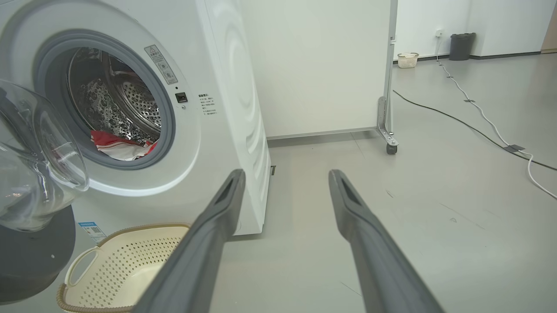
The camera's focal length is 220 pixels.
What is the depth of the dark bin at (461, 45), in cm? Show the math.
True size: about 21.3 cm
Edge pixels: (450, 45), (473, 47)
Apparent size = sqrt((473 - 450)^2 + (47 - 45)^2) = 23 px
Depth = focal length * true size / apparent size = 220 * 21.3 / 23 = 203.7 cm
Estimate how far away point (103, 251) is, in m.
0.521
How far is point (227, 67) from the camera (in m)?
0.475
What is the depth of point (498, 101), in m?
1.186
